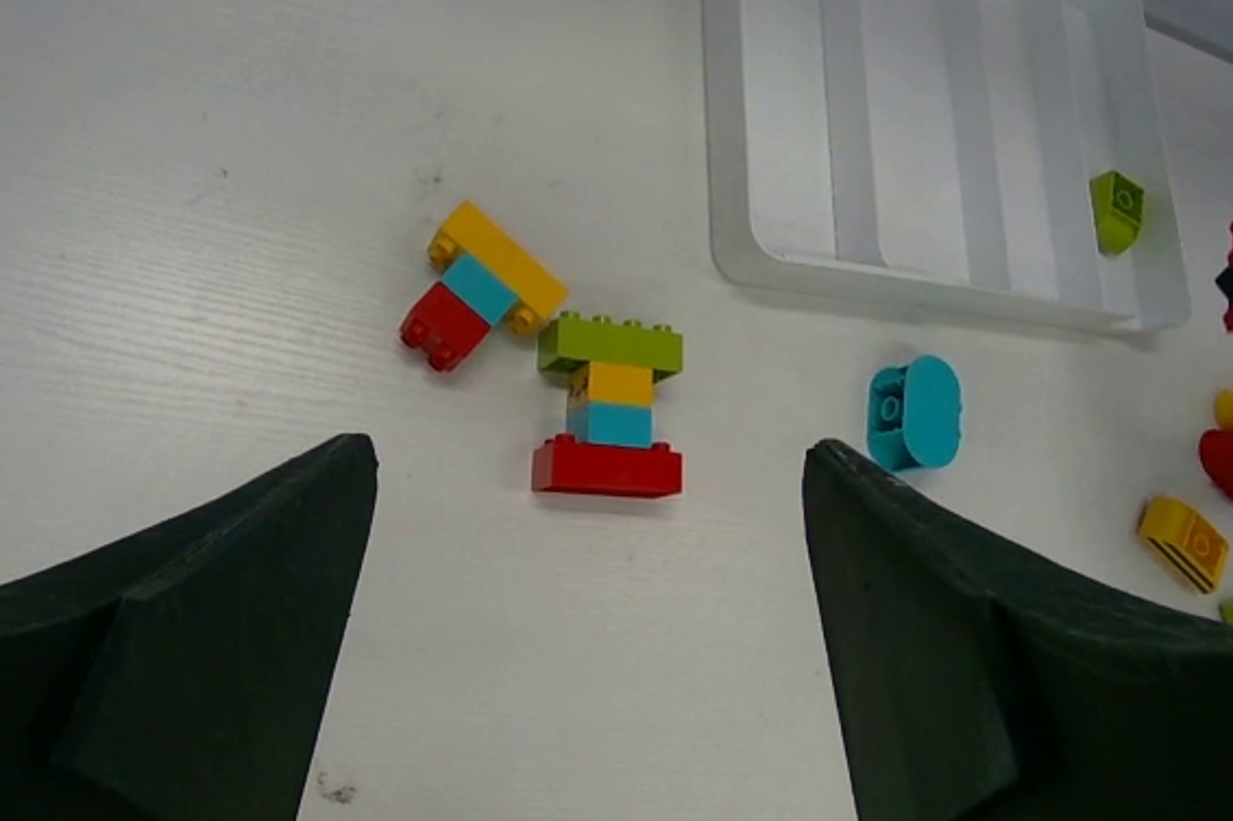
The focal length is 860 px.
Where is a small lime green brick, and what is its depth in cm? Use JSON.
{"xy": [1118, 201], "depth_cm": 57.1}
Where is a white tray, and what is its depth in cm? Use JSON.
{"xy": [920, 103], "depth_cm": 54.8}
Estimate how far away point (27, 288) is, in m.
0.335
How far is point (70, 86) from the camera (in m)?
0.358
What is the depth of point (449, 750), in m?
0.355
